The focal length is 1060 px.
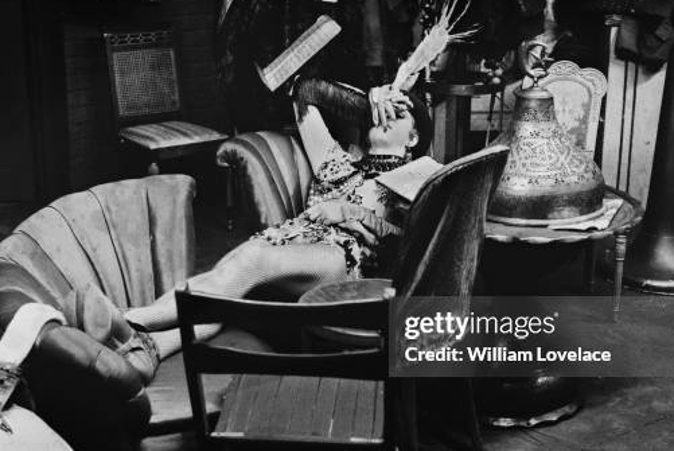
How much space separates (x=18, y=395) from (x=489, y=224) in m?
1.65

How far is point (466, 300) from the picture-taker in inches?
124

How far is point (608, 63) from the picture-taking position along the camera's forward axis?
224 inches

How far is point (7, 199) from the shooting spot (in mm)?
6032

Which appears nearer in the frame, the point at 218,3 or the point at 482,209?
the point at 482,209

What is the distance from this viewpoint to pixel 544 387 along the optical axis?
3.67 m

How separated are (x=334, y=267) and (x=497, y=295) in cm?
58

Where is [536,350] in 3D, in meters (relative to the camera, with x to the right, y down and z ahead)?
(0.72, 0.46, 3.89)

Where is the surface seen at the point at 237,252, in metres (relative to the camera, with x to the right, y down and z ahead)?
(-0.33, 0.09, 3.56)

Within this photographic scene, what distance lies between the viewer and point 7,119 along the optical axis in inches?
232

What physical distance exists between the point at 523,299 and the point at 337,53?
1616 millimetres

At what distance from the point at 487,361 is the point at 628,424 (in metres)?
0.53

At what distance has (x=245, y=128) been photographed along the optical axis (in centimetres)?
595

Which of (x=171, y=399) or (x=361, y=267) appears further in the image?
(x=361, y=267)

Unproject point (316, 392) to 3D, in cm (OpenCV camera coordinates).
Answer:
(-5, 44, 280)

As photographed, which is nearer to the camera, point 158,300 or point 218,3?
point 158,300

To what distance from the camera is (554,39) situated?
5641 millimetres

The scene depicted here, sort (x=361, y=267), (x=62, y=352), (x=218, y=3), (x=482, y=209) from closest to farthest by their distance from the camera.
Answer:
1. (x=62, y=352)
2. (x=482, y=209)
3. (x=361, y=267)
4. (x=218, y=3)

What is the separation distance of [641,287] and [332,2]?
1.92 m

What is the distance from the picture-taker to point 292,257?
3.57 metres

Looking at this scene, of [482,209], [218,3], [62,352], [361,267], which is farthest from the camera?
[218,3]

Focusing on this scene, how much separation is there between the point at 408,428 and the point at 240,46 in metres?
2.62

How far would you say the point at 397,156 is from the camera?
13.9 feet
